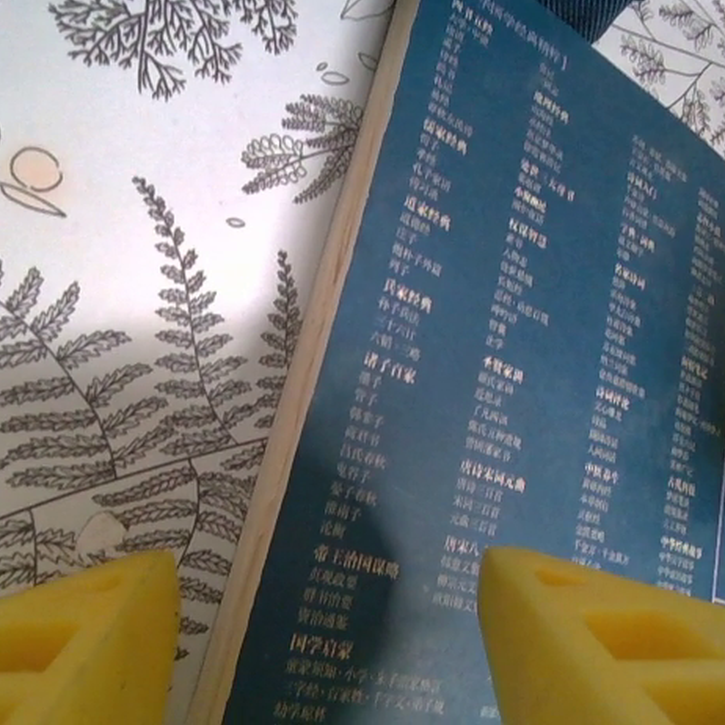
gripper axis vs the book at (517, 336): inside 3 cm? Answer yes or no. no
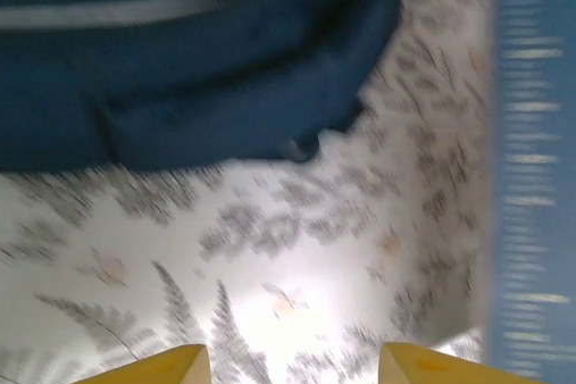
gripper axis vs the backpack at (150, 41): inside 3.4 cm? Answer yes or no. no
